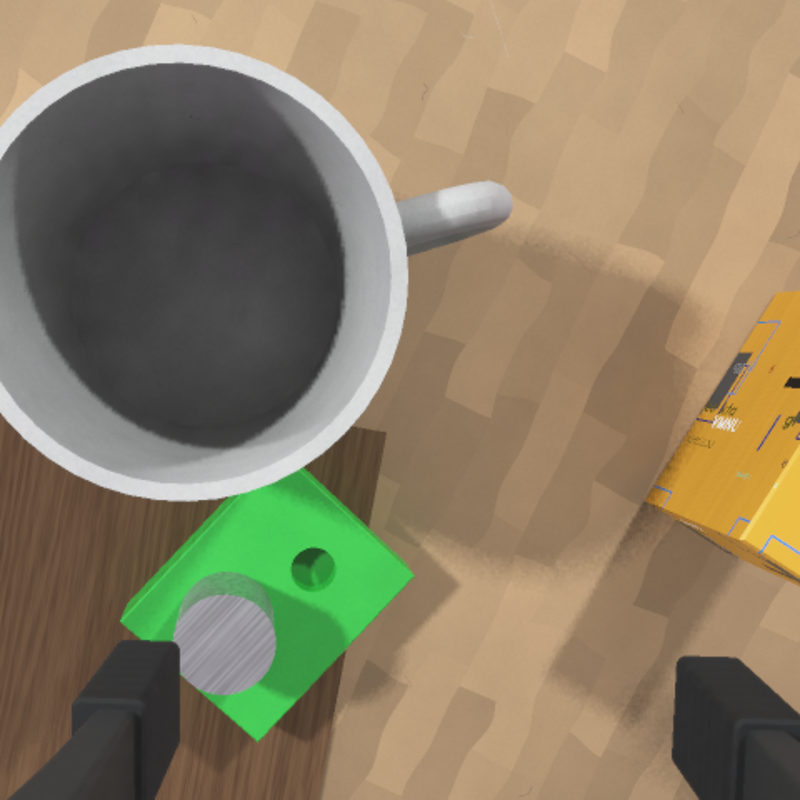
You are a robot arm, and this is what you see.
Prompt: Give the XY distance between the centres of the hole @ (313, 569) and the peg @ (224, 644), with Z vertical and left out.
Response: ~2.8 cm

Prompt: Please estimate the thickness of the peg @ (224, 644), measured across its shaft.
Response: ~2.7 cm

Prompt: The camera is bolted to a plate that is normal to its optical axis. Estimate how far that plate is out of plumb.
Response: ~80 deg

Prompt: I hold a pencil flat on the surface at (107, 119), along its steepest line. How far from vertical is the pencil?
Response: ~1 deg

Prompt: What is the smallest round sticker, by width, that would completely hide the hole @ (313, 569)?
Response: ~1.3 cm

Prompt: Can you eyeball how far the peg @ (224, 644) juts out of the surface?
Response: ~2.3 cm

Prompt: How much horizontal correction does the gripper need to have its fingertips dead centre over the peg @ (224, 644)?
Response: ~4.1 cm

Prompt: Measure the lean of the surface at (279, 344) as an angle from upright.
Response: ~90 deg

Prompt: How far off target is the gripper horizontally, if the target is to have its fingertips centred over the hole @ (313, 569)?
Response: ~1.4 cm

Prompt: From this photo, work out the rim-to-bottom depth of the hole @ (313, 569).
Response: ~0.7 cm

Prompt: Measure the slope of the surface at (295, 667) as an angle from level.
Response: ~0 deg

